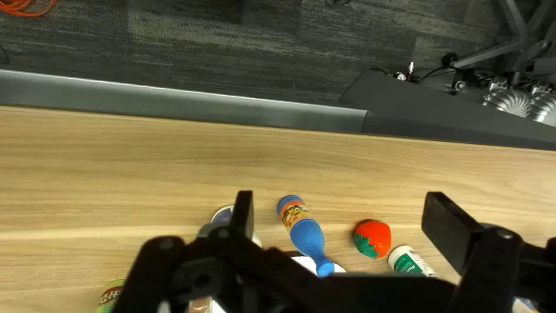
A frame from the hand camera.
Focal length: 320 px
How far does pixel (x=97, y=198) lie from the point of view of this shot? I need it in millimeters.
310 mm.
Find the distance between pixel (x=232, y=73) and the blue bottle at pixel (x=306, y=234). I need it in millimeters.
Straight line: 1160 mm.
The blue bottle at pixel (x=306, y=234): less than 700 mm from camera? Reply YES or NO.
YES
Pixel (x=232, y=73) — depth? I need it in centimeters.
136.1 cm, roughly.
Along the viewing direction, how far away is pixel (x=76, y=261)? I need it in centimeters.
33.0 cm, roughly.
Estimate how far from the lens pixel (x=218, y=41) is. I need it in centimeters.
Its depth is about 129.6 cm.
